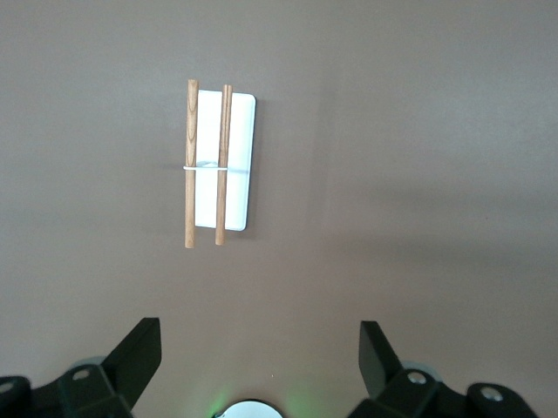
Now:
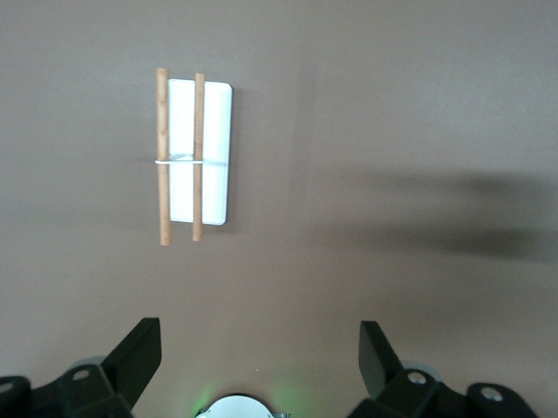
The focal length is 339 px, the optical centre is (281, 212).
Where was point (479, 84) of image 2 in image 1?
[498, 98]
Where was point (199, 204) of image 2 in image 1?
[222, 209]
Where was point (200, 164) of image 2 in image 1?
[225, 170]
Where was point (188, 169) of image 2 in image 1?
[213, 175]
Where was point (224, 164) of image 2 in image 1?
[246, 171]
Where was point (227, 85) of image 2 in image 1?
[252, 96]
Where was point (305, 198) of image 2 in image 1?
[324, 206]
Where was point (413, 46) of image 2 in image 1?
[432, 61]
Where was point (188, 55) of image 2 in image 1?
[215, 68]
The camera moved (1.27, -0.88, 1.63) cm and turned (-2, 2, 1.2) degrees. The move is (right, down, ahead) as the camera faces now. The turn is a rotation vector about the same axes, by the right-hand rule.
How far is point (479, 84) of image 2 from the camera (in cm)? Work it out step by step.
Same point in image 1: (498, 98)
Lens distortion: small
Without the rotation = (498, 98) rotated by (2, -2, -1.2) degrees = (482, 83)
Disparity in x = 482 − 479 = 3 px, too small to triangulate
Estimated depth ≈ 53.9 cm
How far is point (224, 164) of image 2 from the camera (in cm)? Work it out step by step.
Same point in image 1: (246, 171)
Lens distortion: small
Without the rotation = (246, 171) rotated by (2, -2, -1.2) degrees = (233, 160)
Disparity in x = 233 − 224 = 9 px, too small to triangulate
Estimated depth ≈ 57.8 cm
